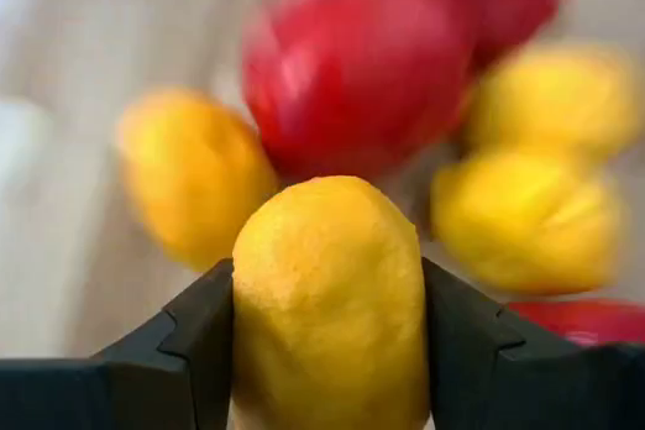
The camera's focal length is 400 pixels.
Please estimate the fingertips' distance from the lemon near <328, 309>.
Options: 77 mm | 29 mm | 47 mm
29 mm
